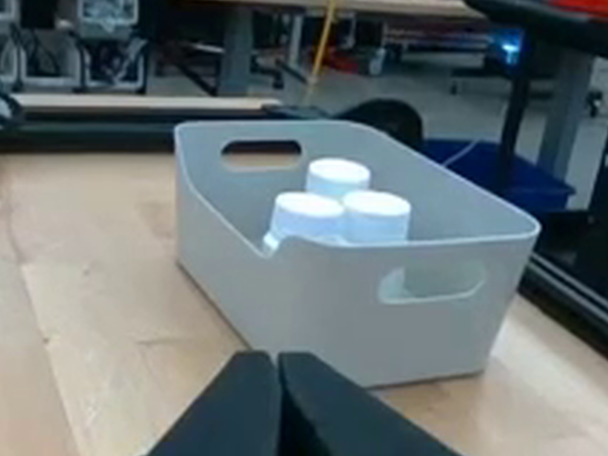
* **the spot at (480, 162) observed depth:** 3.413 meters
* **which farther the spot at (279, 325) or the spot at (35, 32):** the spot at (35, 32)
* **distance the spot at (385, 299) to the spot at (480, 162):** 3.028 meters
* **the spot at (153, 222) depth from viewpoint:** 0.634 meters
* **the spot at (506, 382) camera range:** 0.509 meters
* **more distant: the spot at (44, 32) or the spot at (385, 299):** the spot at (44, 32)
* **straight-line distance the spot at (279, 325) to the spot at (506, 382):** 0.134 meters
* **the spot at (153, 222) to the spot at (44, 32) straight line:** 2.379 meters
